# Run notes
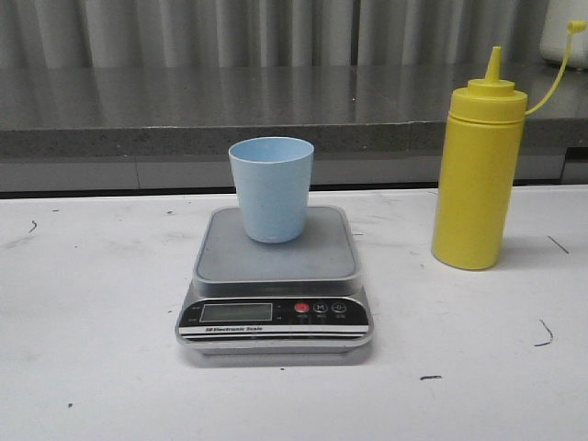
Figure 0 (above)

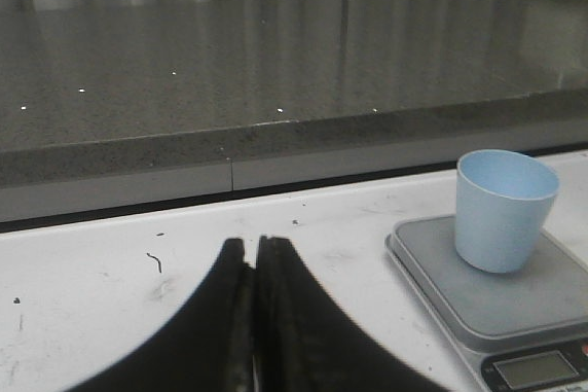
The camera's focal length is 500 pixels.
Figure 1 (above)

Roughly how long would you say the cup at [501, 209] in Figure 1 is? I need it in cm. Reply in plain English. Maybe 10.3 cm.
